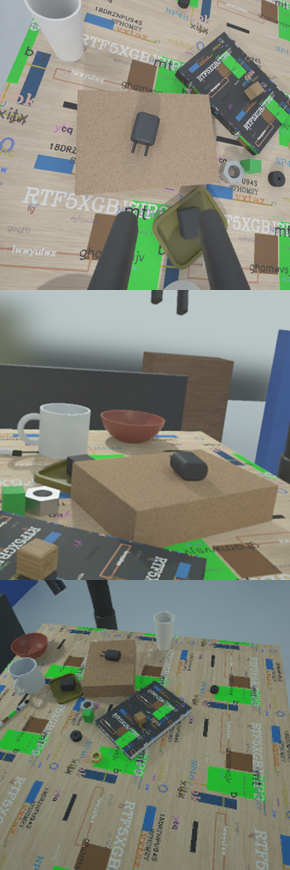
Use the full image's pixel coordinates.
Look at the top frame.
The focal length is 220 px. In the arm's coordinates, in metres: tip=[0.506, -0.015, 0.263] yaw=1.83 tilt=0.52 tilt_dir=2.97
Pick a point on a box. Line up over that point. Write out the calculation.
Box: pixel (163, 161)
Going straight down, the gripper lands at: (131, 201)
Offset right in the picture ≈ 0.043 m
Offset up in the picture ≈ 0.060 m
Picture right, in the arm's axes = (cos(yaw), sin(yaw)) = (cos(1.83), sin(1.83)) = (-0.256, 0.967)
Picture up, in the arm's axes = (-sin(yaw), cos(yaw)) = (-0.967, -0.256)
Move = offset right * picture right + offset up * picture up = 0.043 * (-0.256, 0.967) + 0.060 * (-0.967, -0.256) = (-0.069, 0.026) m
Goal = tip + move = (0.506, -0.015) + (-0.069, 0.026) = (0.437, 0.011) m
Length of the move = sqrt((-0.069)^2 + 0.026^2) = 0.074 m
Lined up already (within 0.02 m)? 0.074 >= 0.02, so no
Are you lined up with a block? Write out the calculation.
Block: pixel (188, 221)
Going straight down, the gripper lands at: (131, 201)
Offset right in the picture ≈ 0.087 m
Offset up in the picture ≈ -0.032 m
Picture right, in the arm's axes = (cos(yaw), sin(yaw)) = (cos(1.83), sin(1.83)) = (-0.256, 0.967)
Picture up, in the arm's axes = (-sin(yaw), cos(yaw)) = (-0.967, -0.256)
Move = offset right * picture right + offset up * picture up = 0.087 * (-0.256, 0.967) + (-0.032) * (-0.967, -0.256) = (0.009, 0.092) m
Goal = tip + move = (0.506, -0.015) + (0.009, 0.092) = (0.515, 0.077) m
Length of the move = sqrt(0.009^2 + 0.092^2) = 0.092 m
Lined up (within 0.02 m)? 0.092 >= 0.02, so no
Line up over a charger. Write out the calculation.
Charger: pixel (145, 130)
Going straight down, the gripper lands at: (131, 201)
Offset right in the picture ≈ 0.011 m
Offset up in the picture ≈ 0.101 m
Picture right, in the arm's axes = (cos(yaw), sin(yaw)) = (cos(1.83), sin(1.83)) = (-0.256, 0.967)
Picture up, in the arm's axes = (-sin(yaw), cos(yaw)) = (-0.967, -0.256)
Move = offset right * picture right + offset up * picture up = 0.011 * (-0.256, 0.967) + 0.101 * (-0.967, -0.256) = (-0.100, -0.015) m
Goal = tip + move = (0.506, -0.015) + (-0.100, -0.015) = (0.406, -0.030) m
Length of the move = sqrt((-0.100)^2 + (-0.015)^2) = 0.101 m
Lined up already (within 0.02 m)? 0.101 >= 0.02, so no
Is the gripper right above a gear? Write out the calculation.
Gear: pixel (277, 179)
Going straight down, the gripper lands at: (131, 201)
Offset right in the picture ≈ 0.276 m
Offset up in the picture ≈ 0.032 m
Picture right, in the arm's axes = (cos(yaw), sin(yaw)) = (cos(1.83), sin(1.83)) = (-0.256, 0.967)
Picture up, in the arm's axes = (-sin(yaw), cos(yaw)) = (-0.967, -0.256)
Move = offset right * picture right + offset up * picture up = 0.276 * (-0.256, 0.967) + 0.032 * (-0.967, -0.256) = (-0.102, 0.259) m
Goal = tip + move = (0.506, -0.015) + (-0.102, 0.259) = (0.404, 0.244) m
Length of the move = sqrt((-0.102)^2 + 0.259^2) = 0.278 m
Lined up (within 0.02 m)? 0.278 >= 0.02, so no
